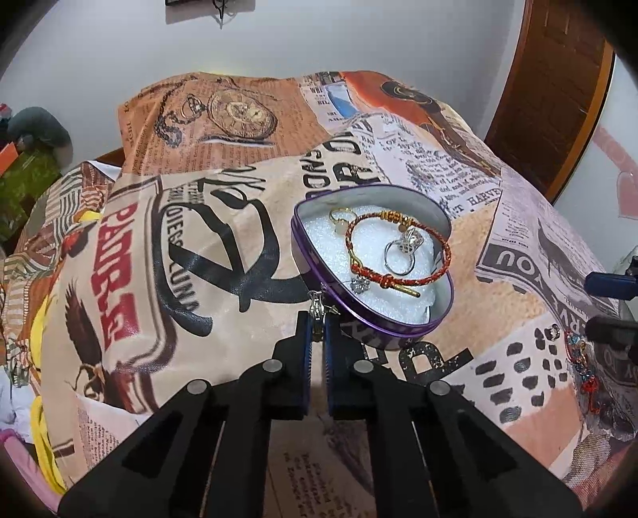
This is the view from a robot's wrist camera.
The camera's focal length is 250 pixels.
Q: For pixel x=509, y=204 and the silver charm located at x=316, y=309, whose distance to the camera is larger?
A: Looks like pixel x=509, y=204.
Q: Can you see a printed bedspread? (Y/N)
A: Y.
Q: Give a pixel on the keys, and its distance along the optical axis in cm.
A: I can't see the keys here.
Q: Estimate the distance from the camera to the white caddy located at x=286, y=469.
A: There isn't a white caddy in this view.
